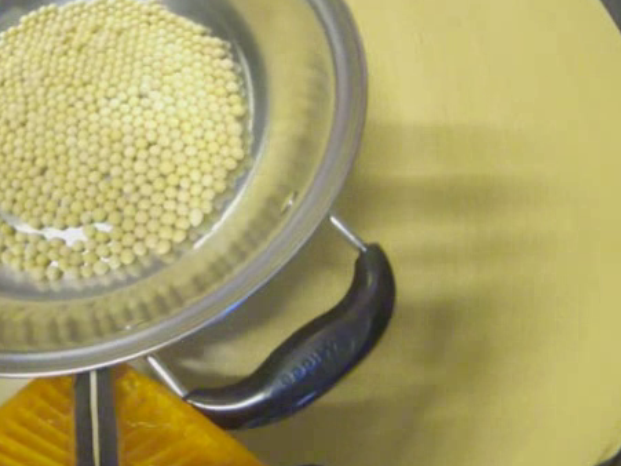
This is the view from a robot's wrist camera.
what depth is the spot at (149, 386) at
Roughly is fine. That's 0.12 m.
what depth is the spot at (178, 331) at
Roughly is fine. That's 0.12 m.
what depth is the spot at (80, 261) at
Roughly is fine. That's 0.17 m.
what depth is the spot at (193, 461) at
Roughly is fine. That's 0.09 m.
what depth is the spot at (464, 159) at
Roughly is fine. That's 0.24 m.
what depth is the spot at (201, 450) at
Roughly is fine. That's 0.10 m.
